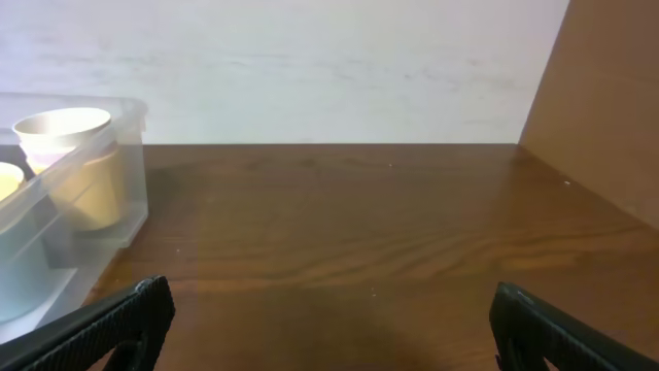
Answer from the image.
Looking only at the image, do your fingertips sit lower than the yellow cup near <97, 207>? yes
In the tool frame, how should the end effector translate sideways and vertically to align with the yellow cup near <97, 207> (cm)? left by 20.1, down by 6.8
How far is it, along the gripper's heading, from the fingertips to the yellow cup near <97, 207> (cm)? 18.1
